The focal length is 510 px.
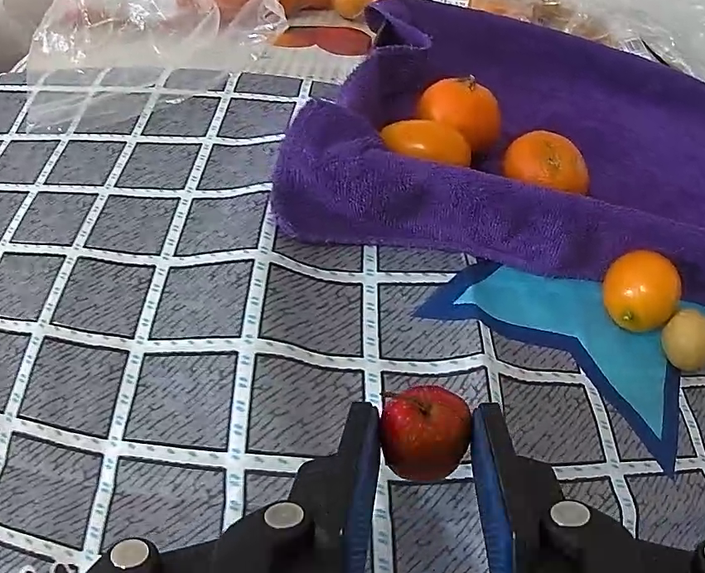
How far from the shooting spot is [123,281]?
186 millimetres

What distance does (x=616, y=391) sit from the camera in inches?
6.72

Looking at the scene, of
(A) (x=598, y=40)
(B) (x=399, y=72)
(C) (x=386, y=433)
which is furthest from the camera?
(A) (x=598, y=40)

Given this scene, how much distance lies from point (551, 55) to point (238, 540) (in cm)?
35.4

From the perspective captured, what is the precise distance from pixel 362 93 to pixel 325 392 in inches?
5.37

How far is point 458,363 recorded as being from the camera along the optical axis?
17.2cm

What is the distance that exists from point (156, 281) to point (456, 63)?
0.243 m

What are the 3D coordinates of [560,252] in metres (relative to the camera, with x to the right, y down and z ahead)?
(0.084, -0.014, 0.195)

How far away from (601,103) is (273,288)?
0.897 feet

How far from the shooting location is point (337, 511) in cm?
8.0

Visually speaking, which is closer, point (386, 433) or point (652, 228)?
point (386, 433)

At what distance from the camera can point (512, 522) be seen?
0.074 m

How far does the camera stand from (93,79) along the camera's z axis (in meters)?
0.259

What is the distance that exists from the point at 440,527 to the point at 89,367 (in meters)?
0.127

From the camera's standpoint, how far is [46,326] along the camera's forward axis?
168 millimetres

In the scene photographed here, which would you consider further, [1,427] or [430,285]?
[430,285]

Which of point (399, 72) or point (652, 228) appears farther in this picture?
point (399, 72)

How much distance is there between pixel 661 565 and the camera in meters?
0.060

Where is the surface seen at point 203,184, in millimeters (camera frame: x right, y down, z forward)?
(-69, -46, 223)

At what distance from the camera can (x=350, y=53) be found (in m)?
0.330

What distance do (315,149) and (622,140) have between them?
0.693 ft

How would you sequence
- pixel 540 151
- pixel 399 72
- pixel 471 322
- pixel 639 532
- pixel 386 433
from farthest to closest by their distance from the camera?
pixel 399 72 → pixel 540 151 → pixel 471 322 → pixel 639 532 → pixel 386 433

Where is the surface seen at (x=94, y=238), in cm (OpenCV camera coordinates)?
(-11.1, -2.0, 19.8)
